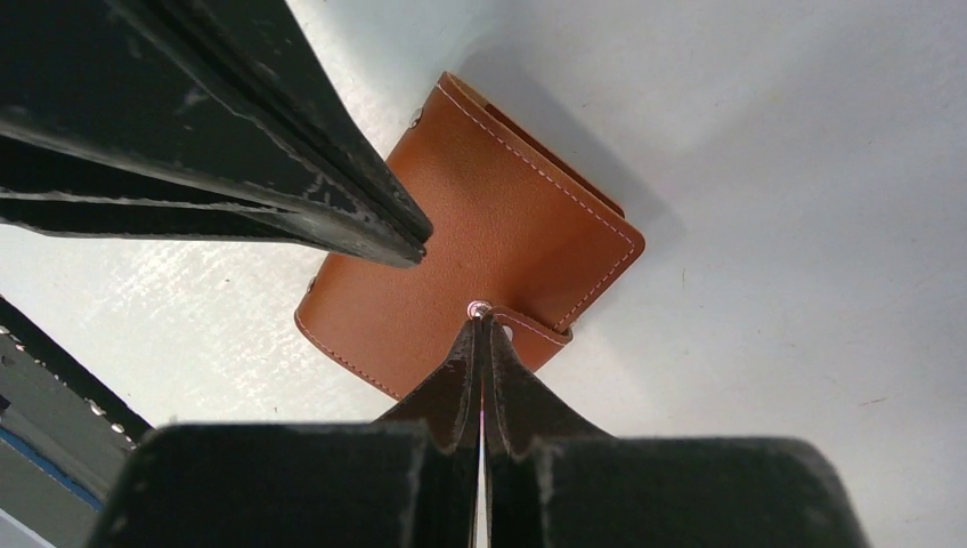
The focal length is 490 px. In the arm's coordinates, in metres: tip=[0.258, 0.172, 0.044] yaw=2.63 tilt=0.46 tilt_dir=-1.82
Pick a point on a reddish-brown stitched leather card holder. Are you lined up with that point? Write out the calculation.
Reddish-brown stitched leather card holder: pixel (535, 242)
Where the gripper would land: (487, 310)
Gap right in the picture ~ 0.014 m
Gap up in the picture ~ 0.024 m
Picture right, in the arm's axes = (cos(yaw), sin(yaw)) = (cos(2.63), sin(2.63)) = (-0.872, 0.490)
Picture up, in the arm's axes = (-sin(yaw), cos(yaw)) = (-0.490, -0.872)
Move = gap right * picture right + gap up * picture up = 0.014 * (-0.872, 0.490) + 0.024 * (-0.490, -0.872) = (-0.024, -0.014) m
New position = tip + move = (0.258, 0.172) + (-0.024, -0.014) = (0.234, 0.158) m
Length of the move = sqrt((-0.024)**2 + (-0.014)**2) = 0.028 m
Lined up (within 0.02 m)? 0.028 >= 0.02, so no
